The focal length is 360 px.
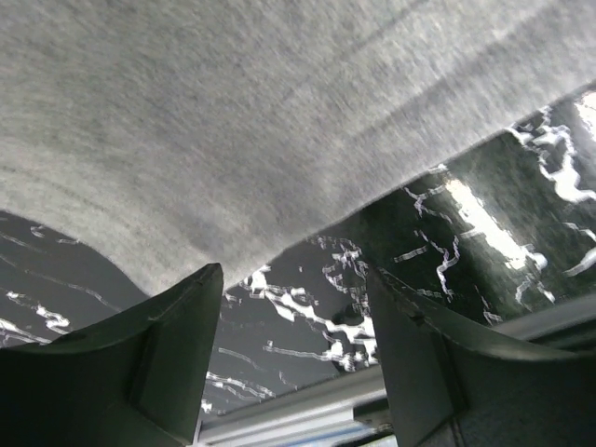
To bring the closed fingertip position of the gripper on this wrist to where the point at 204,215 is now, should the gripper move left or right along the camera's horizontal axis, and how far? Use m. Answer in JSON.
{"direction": "left", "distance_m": 0.039}

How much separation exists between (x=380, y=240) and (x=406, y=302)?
0.204ft

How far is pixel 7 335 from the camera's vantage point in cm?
24.8

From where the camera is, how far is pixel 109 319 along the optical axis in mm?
87

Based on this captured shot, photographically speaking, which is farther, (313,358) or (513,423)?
(313,358)

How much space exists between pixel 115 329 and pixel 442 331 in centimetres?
7.2

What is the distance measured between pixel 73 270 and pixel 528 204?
21.8 centimetres

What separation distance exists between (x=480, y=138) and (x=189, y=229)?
0.397ft

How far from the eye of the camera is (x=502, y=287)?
0.595ft

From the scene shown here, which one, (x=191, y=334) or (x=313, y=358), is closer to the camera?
(x=191, y=334)

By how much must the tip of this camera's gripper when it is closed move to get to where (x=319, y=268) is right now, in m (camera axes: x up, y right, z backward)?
(-0.001, 0.012, -0.029)

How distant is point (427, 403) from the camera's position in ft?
0.268

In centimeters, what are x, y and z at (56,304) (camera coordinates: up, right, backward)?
(-4.6, -14.6, -21.6)

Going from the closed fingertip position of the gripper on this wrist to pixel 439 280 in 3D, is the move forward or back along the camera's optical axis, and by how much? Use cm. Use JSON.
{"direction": "forward", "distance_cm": 3.1}

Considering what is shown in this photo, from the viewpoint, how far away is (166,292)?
106 mm

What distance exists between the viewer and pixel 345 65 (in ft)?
0.354

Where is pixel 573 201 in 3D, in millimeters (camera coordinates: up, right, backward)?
(10, 107, -140)

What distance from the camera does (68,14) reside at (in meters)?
0.101

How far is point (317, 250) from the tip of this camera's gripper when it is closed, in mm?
24

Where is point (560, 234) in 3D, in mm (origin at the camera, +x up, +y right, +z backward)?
(-3, 111, -153)

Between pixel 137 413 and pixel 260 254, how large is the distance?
0.103 m

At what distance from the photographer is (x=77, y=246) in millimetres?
176

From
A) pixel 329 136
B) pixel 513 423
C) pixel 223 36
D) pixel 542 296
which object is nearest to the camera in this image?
pixel 513 423

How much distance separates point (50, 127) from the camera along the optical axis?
128mm

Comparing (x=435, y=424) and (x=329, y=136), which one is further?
(x=329, y=136)

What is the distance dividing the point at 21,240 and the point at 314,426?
29.9 cm

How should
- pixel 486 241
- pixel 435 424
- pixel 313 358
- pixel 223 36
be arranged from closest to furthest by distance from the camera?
pixel 435 424 → pixel 223 36 → pixel 486 241 → pixel 313 358
